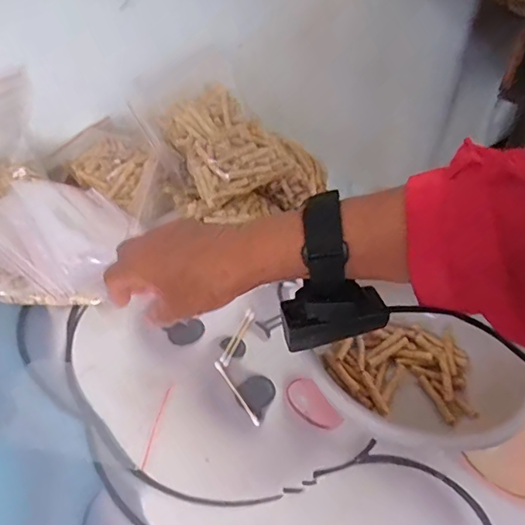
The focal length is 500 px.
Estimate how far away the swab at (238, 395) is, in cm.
41.6
